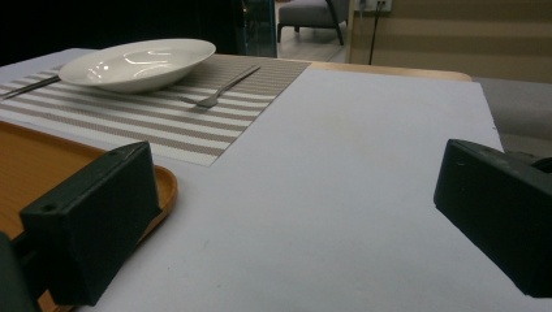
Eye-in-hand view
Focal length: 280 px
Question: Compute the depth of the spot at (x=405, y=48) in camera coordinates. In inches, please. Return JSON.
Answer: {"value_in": 53.5}

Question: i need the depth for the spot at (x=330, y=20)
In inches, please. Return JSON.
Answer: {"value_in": 119.6}

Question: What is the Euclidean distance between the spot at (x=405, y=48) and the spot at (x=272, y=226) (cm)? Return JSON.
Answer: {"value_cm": 144.9}

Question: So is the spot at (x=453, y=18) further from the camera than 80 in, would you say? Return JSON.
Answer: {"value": false}

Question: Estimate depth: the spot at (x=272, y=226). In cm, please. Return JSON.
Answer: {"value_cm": 18.3}

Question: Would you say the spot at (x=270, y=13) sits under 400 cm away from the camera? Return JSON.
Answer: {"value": true}

